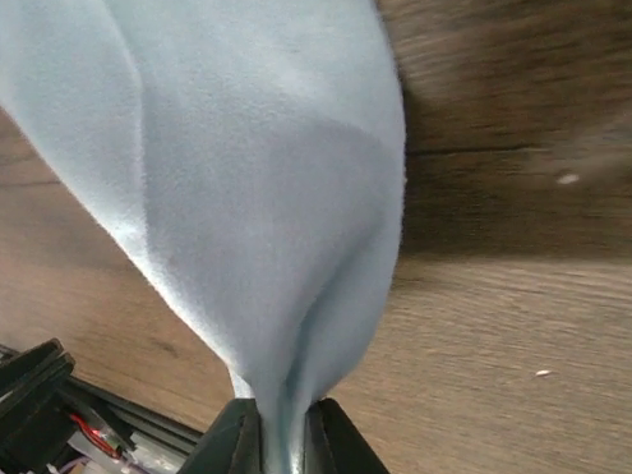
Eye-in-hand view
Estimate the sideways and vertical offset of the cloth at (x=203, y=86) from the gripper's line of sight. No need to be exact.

1 inch to the left; 2 inches up

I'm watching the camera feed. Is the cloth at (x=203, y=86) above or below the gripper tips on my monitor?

above

